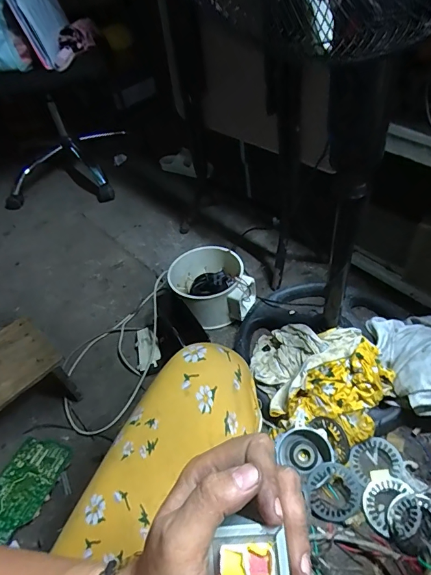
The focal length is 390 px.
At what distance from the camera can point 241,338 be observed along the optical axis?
3.124 feet

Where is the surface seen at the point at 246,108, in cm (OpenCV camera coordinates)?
(7.8, -45.5, 98.8)

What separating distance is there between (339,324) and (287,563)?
2.277 feet

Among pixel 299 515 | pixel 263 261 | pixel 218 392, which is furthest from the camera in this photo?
pixel 263 261

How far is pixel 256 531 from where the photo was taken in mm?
198

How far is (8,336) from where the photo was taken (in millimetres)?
852

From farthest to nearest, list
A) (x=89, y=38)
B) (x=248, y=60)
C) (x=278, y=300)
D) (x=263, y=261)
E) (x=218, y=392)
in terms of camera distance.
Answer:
(x=89, y=38)
(x=263, y=261)
(x=278, y=300)
(x=248, y=60)
(x=218, y=392)

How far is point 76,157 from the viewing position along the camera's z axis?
1.631m

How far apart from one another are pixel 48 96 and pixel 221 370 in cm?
131.7

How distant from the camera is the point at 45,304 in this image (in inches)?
44.91

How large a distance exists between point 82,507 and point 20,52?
130.8 centimetres

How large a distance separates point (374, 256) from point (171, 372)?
72.2cm

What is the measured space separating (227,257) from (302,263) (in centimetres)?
23.7

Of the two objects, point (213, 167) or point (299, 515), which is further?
point (213, 167)

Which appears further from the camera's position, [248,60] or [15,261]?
[15,261]

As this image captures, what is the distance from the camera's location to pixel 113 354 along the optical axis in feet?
3.270

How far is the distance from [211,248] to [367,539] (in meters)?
0.723

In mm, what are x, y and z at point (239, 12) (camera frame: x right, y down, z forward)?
(45, -523, 742)

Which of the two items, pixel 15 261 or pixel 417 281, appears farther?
pixel 15 261

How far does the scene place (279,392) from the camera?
0.804m

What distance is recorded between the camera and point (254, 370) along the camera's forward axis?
854mm

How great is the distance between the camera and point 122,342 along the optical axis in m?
1.015

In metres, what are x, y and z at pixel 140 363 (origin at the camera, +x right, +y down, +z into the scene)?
(-0.182, 0.185, 0.945)
